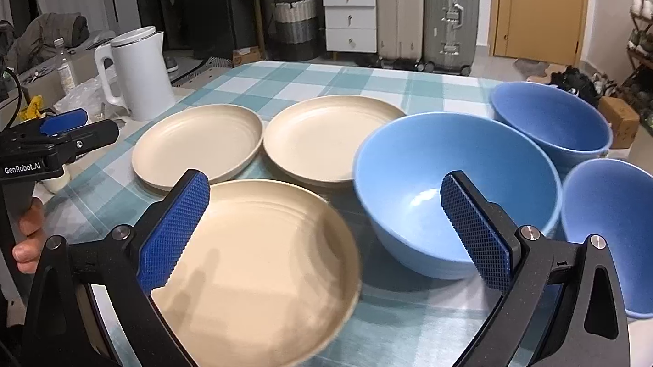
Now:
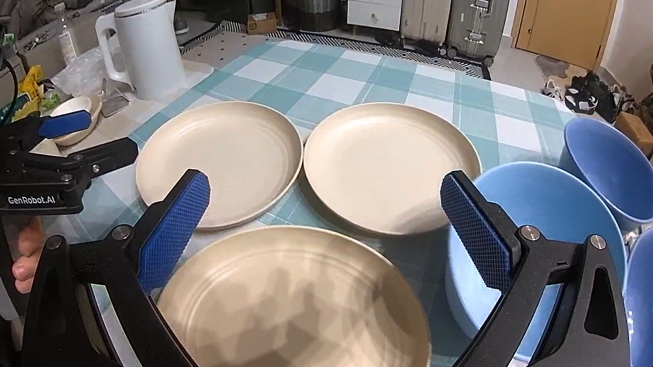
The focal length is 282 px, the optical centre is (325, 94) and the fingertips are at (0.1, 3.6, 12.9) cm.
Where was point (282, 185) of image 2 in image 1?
[249, 162]
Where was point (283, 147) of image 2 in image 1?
[251, 136]
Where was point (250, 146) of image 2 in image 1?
[224, 135]
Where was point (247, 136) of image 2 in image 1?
[223, 132]
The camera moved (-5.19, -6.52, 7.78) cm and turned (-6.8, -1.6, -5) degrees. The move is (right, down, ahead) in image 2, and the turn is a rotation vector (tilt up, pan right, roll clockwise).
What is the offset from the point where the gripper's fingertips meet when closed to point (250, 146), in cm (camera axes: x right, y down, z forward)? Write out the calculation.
In image 1: (224, 135)
Lens distortion: small
Without the rotation = (224, 135) rotated by (6.8, 1.6, 5) degrees = (232, 93)
Disparity in y = 93 - 146 = -53 px
Pixels from centre = 93 - 94 = -1 px
Depth = (focal length × move down - pixels from centre × move ahead) / disparity = (282 × (-6.52) - (-1) × 7.78) / (-53) = (-1838.64 - (-7.78)) / (-53) = -1830.86 / (-53) = 34.5 cm
Right of the camera ≈ -9.4 cm
Down from the camera ≈ 6.6 cm
From the fingertips = (right, down, depth) - fingertips = (-9.4, 6.6, 34.5) - (0.1, 3.6, 12.9) = (-9.5, 3.0, 21.6) cm
Between the fingers? no
